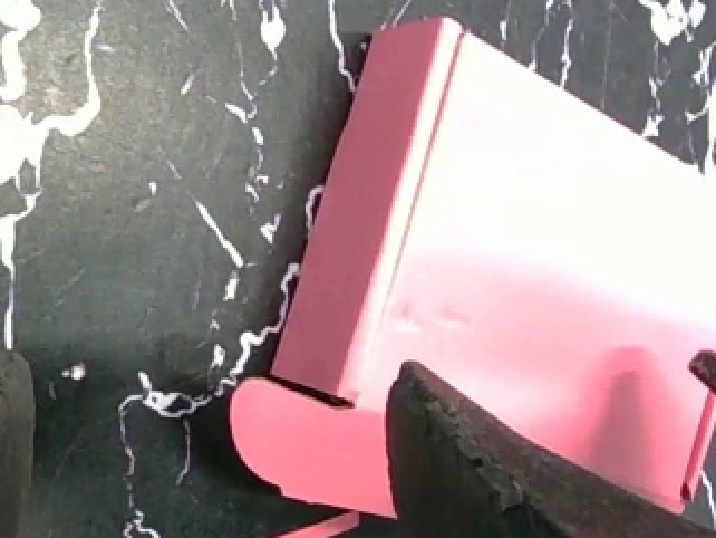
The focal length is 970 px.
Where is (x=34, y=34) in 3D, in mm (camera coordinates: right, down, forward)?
(-60, -43, 171)

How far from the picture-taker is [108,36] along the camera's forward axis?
180mm

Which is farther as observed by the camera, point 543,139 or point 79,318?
point 543,139

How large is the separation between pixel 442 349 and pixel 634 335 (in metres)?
0.063

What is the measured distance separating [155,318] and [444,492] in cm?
9.6

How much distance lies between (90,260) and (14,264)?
1.5 centimetres

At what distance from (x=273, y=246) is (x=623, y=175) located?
8.7 centimetres

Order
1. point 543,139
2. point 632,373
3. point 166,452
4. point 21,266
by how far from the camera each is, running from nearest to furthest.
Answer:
point 21,266, point 166,452, point 543,139, point 632,373

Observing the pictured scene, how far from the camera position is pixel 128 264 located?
0.617ft

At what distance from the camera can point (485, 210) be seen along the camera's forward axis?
212mm

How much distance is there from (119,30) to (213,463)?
3.62 inches

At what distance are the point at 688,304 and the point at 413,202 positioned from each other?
0.097m

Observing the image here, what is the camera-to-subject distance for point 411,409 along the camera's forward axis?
0.434 ft

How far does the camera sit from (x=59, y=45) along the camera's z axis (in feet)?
0.573

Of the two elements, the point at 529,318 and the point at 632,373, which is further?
the point at 632,373

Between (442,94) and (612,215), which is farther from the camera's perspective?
(612,215)

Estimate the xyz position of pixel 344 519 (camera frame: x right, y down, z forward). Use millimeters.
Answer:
(-4, 59, 228)

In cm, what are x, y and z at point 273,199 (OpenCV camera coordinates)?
(-1.9, -1.5, 20.8)

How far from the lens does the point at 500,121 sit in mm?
212

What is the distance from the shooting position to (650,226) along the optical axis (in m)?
0.247

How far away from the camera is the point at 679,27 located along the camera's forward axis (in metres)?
0.290

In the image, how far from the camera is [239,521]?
8.31 inches

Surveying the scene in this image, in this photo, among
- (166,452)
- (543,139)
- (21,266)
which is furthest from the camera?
(543,139)
